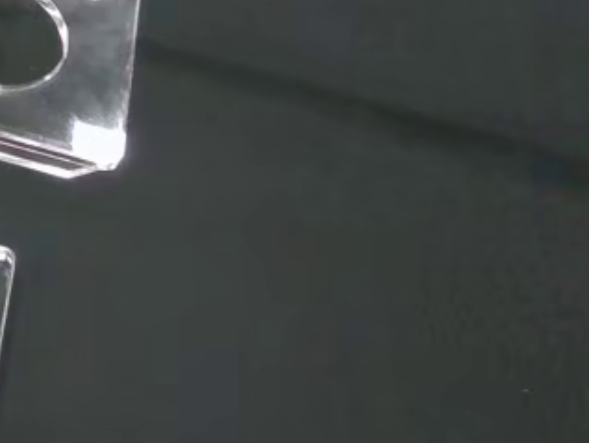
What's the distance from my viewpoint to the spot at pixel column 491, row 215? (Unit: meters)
Approximately 0.644 m.

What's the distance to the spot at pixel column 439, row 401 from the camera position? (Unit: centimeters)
That's 55.6 cm.

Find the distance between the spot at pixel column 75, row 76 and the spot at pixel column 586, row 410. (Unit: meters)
~0.376 m

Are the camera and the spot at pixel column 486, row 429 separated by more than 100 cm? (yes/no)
No

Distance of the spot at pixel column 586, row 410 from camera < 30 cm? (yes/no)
No

